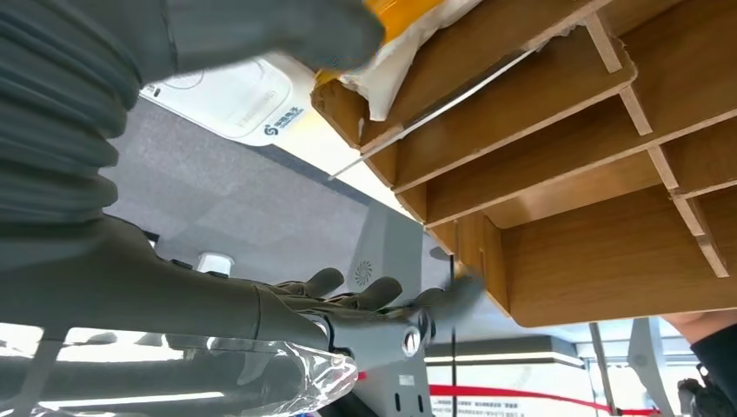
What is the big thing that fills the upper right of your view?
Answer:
It's a brown wooden unit divided into open compartments.
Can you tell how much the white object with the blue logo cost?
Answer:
No, I can't tell its price by looking.
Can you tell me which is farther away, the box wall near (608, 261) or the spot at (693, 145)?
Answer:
the box wall near (608, 261)
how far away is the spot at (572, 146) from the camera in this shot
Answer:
13.7 centimetres
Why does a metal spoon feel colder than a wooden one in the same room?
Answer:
Metal conducts heat away from your skin faster than wood does, so it feels colder even at the same temperature.
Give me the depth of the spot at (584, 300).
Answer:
17.9 centimetres
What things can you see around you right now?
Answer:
Wooden compartments, grey robot parts, clear plastic, a person's arm
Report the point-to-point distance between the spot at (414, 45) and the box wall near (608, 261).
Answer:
13.5 centimetres
